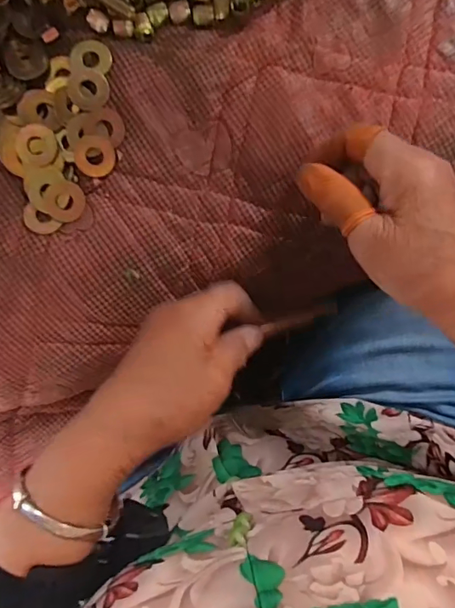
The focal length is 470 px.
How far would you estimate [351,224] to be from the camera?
0.803 ft

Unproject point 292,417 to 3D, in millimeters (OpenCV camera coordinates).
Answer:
(51, 89, 372)

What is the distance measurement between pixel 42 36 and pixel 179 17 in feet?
0.277

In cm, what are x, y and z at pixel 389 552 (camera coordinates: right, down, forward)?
(7.2, 11.1, 21.3)

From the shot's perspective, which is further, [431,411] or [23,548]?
[431,411]

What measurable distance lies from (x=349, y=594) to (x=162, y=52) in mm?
309

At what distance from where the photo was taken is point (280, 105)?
0.963 ft

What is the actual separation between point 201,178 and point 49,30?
0.127 metres

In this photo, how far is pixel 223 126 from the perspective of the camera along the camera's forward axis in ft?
0.966

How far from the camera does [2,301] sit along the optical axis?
290mm

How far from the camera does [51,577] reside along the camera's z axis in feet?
0.769

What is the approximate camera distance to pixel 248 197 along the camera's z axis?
0.304m

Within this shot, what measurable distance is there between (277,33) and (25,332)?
24.4 centimetres

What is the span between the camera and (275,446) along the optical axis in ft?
1.070

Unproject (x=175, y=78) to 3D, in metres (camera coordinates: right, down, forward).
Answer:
(-0.032, -0.139, 0.291)

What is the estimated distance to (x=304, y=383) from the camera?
437 millimetres

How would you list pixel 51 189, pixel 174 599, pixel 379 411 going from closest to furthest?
pixel 174 599 < pixel 51 189 < pixel 379 411

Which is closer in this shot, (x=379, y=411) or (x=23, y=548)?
(x=23, y=548)

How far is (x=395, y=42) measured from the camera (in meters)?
0.294

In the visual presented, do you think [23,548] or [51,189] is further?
[51,189]

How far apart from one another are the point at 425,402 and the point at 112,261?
27.1cm

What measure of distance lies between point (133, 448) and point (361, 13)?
0.960 ft

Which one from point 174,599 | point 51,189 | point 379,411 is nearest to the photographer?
point 174,599
